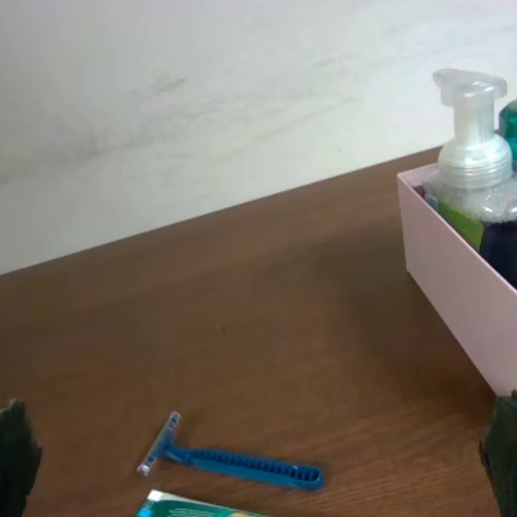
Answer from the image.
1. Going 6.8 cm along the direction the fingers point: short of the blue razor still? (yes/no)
yes
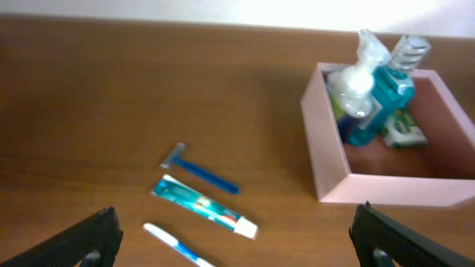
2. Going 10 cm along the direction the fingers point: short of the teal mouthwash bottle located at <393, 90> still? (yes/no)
yes
